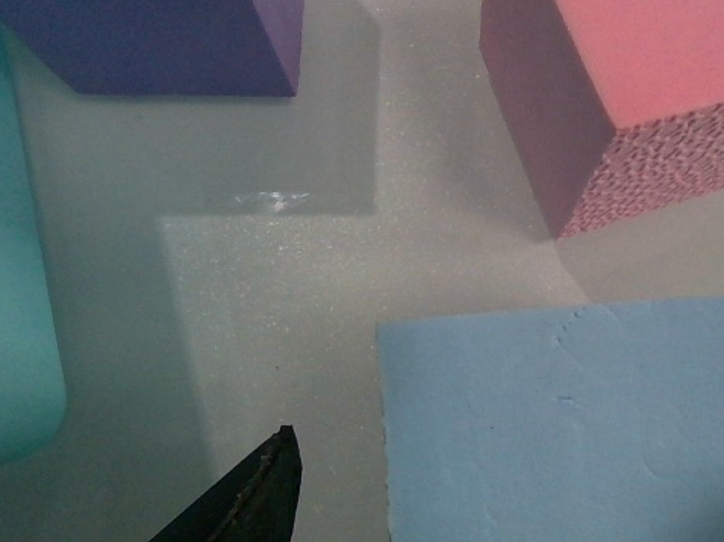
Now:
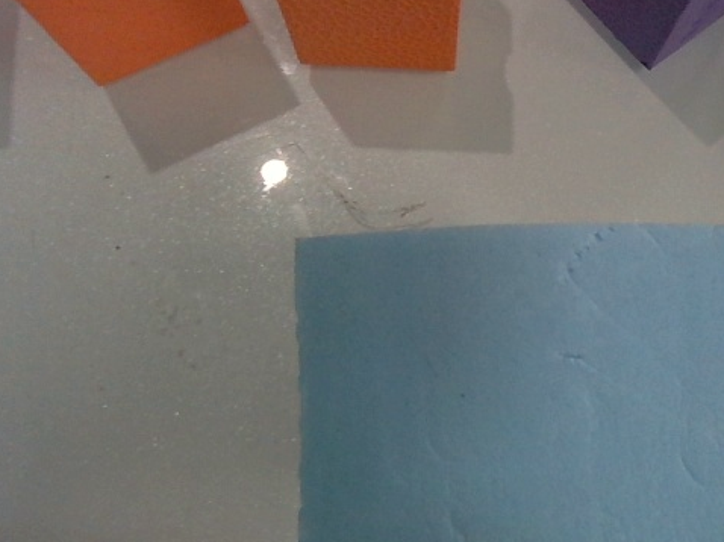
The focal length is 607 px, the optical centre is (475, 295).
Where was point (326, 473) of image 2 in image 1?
moved
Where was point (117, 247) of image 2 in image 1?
out of view
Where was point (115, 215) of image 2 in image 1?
out of view
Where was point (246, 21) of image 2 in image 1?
out of view
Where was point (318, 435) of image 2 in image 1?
moved
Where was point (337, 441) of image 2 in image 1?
moved
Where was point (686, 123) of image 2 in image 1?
out of view
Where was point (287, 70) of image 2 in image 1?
out of view
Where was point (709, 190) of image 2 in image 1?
out of view
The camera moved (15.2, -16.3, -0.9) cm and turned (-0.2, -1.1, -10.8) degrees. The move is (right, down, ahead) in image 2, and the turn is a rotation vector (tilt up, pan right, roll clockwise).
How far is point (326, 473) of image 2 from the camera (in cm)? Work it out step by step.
In image 1: it moved, so can't triangulate
Depth by eye ≈ 6.0 cm
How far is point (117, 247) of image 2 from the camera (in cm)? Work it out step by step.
In image 1: out of view, so can't triangulate
Depth by eye ≈ 21.5 cm
